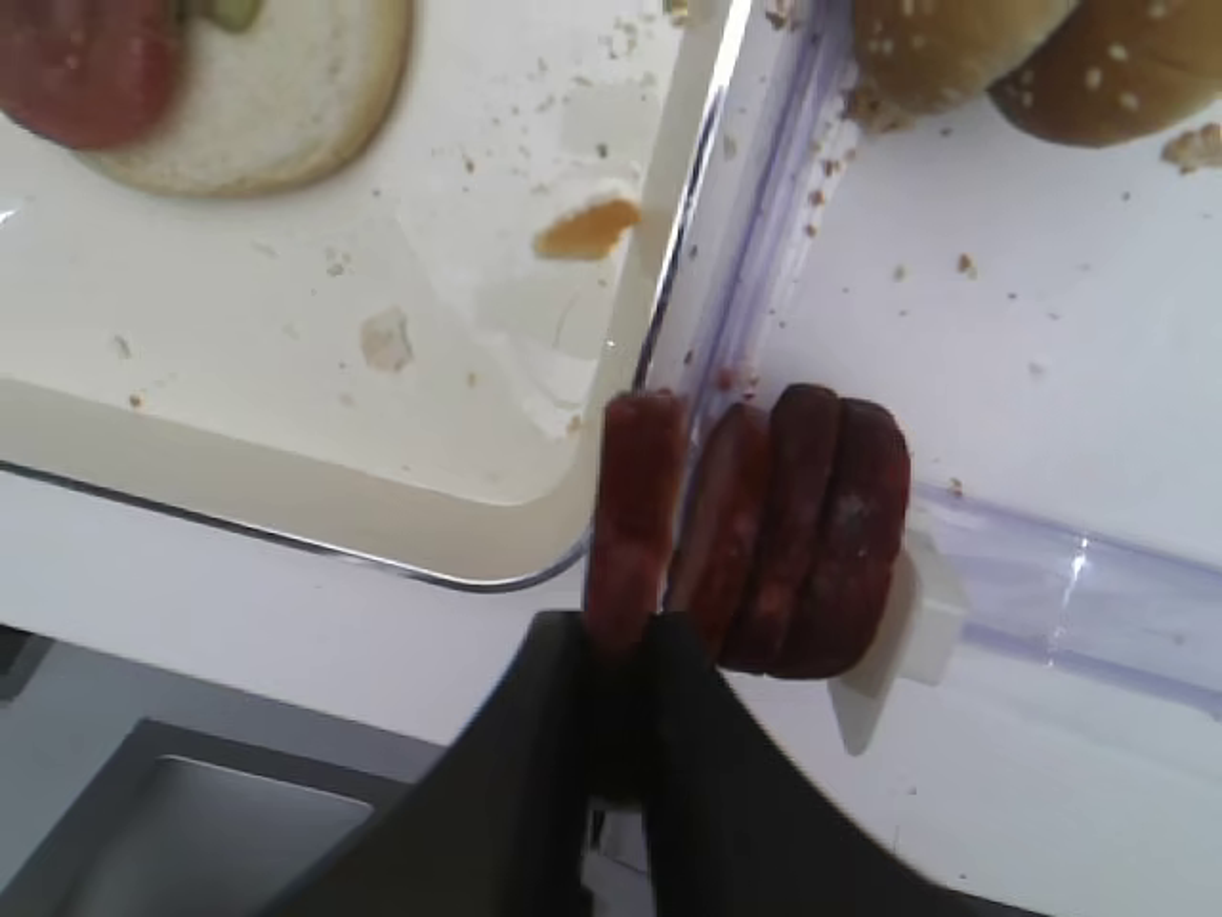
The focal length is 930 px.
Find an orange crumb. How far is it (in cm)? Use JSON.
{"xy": [587, 230], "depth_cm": 20.0}
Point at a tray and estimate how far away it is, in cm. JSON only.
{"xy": [285, 449], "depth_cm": 22.3}
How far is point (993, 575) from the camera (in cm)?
22.0
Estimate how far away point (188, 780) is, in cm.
44.5
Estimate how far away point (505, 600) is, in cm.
23.3
